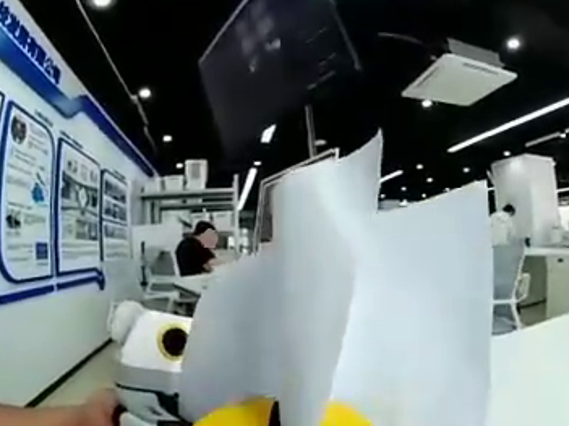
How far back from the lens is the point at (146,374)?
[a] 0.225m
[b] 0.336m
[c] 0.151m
a

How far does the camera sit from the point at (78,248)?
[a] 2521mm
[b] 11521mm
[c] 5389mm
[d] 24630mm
a

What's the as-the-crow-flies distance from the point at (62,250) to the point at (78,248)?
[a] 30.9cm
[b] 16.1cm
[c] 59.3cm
a

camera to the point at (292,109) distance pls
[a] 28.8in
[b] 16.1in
a

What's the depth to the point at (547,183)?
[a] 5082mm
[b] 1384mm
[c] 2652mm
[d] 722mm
a

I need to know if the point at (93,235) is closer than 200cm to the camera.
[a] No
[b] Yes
a

